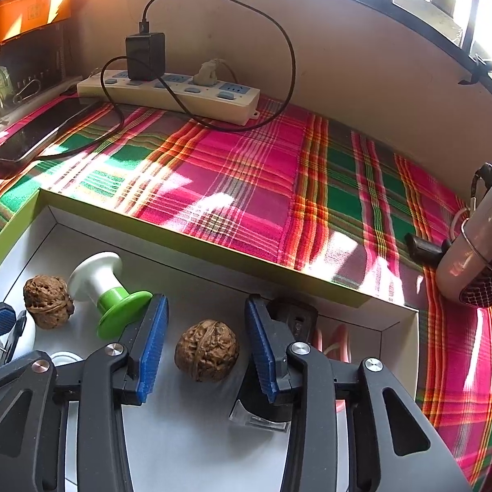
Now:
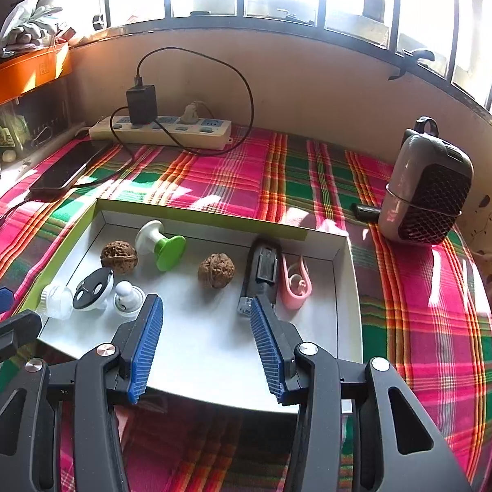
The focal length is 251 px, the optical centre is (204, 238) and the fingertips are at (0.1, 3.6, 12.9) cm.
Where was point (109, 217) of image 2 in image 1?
[60, 215]
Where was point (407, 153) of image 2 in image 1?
out of view
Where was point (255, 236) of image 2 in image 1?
[279, 290]
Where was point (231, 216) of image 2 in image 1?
[244, 249]
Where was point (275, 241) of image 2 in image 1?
[309, 301]
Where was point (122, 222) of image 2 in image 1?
[77, 226]
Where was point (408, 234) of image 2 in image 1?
[468, 297]
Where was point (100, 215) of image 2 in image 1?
[47, 212]
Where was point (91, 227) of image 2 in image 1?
[30, 231]
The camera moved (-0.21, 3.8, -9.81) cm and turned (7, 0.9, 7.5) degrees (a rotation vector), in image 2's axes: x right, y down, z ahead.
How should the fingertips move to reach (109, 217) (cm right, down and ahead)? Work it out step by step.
Same point in image 1: (60, 215)
Lens distortion: too large to triangulate
Depth ≈ 24.5 cm
Right of the camera ≈ -9.8 cm
Down from the camera ≈ -2.2 cm
Offset = (right, down, depth) - fingertips = (-9.8, -2.2, 24.5) - (0.1, 3.6, 12.9) = (-9.9, -5.8, 11.6) cm
Would closing now pinch that exact spot? no
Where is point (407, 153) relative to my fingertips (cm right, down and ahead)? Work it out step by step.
Same point in image 1: out of view, so can't triangulate
Depth ≈ 17.7 cm
Right of the camera ≈ 20.2 cm
Down from the camera ≈ -8.4 cm
Offset = (right, down, depth) - fingertips = (20.2, -8.4, 17.7) - (0.1, 3.6, 12.9) = (20.1, -12.0, 4.8) cm
Would closing now pinch that exact spot? no
